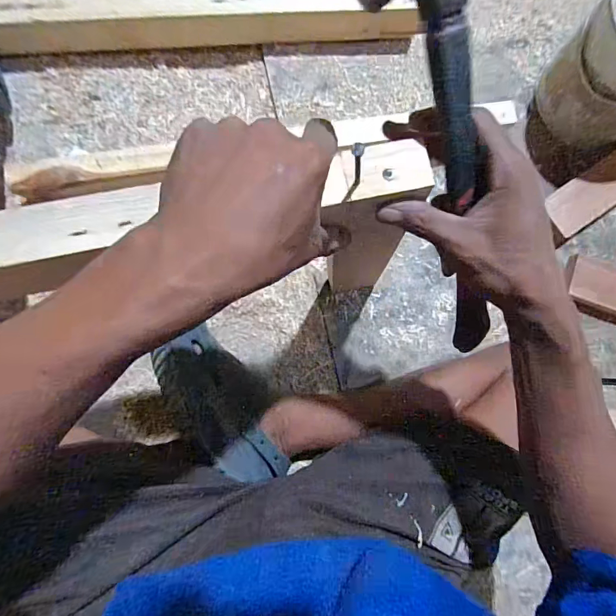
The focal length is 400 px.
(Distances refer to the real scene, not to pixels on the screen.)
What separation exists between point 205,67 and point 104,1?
144 millimetres

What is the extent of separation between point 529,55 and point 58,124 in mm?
741

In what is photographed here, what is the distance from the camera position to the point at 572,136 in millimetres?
581

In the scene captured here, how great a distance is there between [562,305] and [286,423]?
37.5cm

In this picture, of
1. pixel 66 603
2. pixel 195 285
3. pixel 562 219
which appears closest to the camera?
pixel 195 285

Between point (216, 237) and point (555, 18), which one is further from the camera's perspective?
point (555, 18)

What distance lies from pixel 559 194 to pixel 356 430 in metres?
0.469

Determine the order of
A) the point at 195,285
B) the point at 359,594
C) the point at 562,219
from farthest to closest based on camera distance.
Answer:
the point at 562,219 > the point at 359,594 > the point at 195,285

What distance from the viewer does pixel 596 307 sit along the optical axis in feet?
1.900

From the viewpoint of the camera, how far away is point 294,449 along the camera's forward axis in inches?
20.44

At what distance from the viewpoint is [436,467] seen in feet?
1.500

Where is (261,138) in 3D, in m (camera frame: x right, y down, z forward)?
(-0.024, -0.092, 0.221)

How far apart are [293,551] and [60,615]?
0.197 m

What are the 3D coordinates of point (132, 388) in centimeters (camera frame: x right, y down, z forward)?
(-23.7, 11.0, 58.6)

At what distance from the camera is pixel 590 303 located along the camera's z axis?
580mm

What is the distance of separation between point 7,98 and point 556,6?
2.850 feet

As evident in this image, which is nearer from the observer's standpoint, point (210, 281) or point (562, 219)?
point (210, 281)

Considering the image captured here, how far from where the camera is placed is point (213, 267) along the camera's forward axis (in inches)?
8.27

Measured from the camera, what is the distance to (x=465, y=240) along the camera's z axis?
25.6cm

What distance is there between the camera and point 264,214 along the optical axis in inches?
8.48

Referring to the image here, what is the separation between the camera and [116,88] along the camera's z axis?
62.3 cm

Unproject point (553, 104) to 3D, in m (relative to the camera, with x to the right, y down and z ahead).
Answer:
(0.379, -0.314, 0.581)

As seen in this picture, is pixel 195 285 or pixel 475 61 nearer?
pixel 195 285
